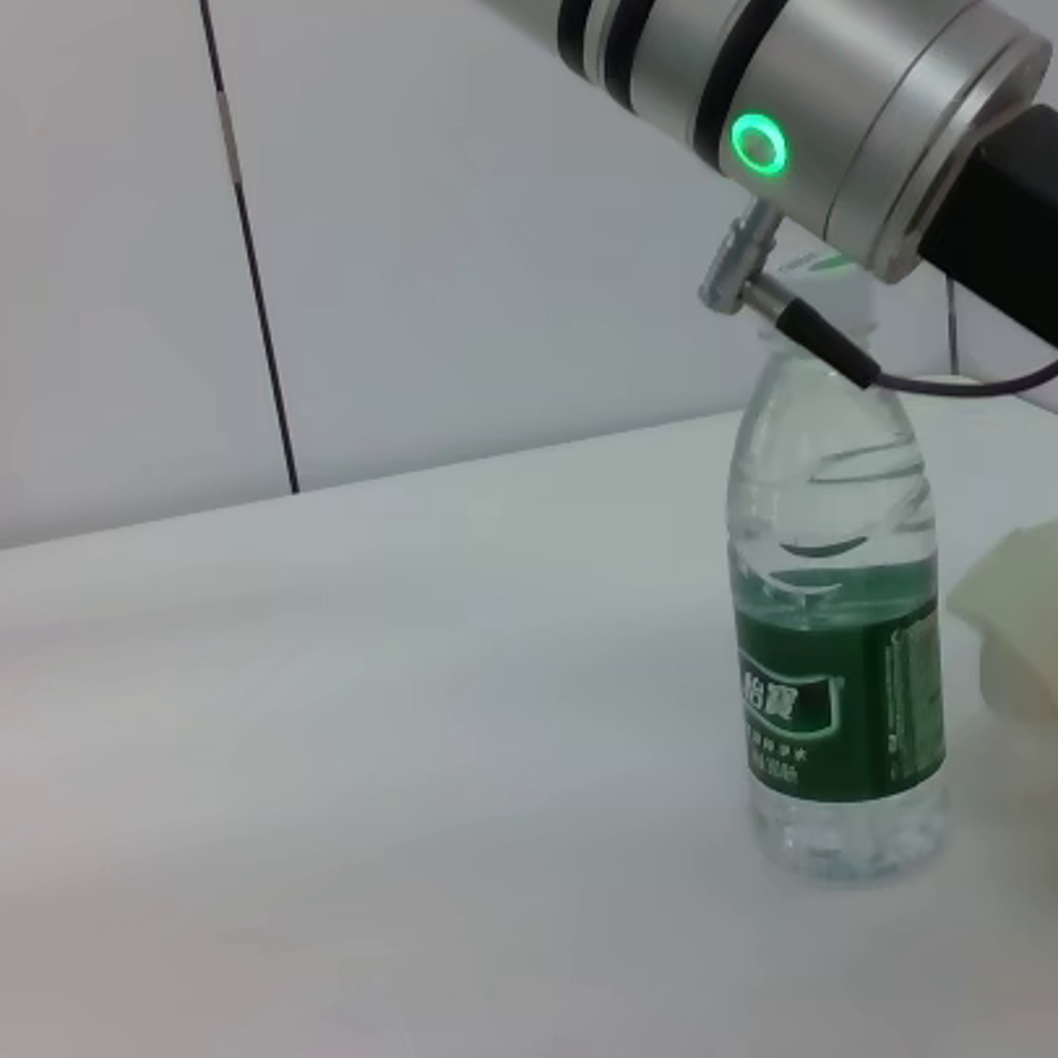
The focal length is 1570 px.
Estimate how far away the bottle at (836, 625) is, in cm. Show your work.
Real size ≈ 14.9 cm
Edge pixels: (824, 366), (848, 881)
Size in the image = √((848 − 824)² + (881 − 366)²) = 516 px
Depth = focal length × real size / size in the image = 1570 × 14.9 / 516 = 45.3 cm
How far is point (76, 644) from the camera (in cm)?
68.0
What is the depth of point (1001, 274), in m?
0.33
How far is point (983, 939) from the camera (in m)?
0.43
